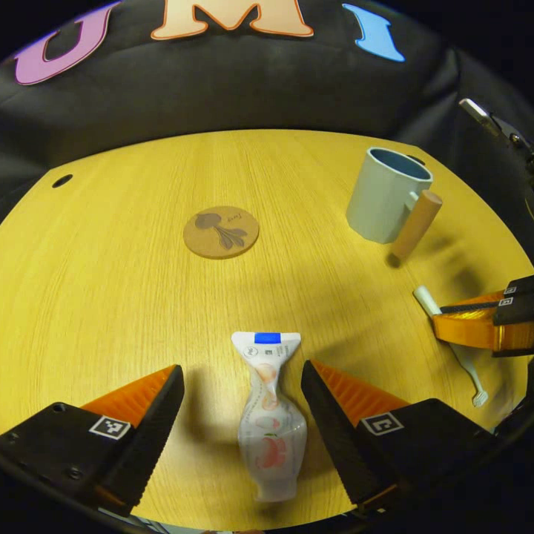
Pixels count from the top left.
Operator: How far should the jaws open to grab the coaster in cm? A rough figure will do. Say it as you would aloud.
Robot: Eight centimetres.
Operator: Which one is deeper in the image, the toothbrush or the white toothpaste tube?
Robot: The toothbrush.
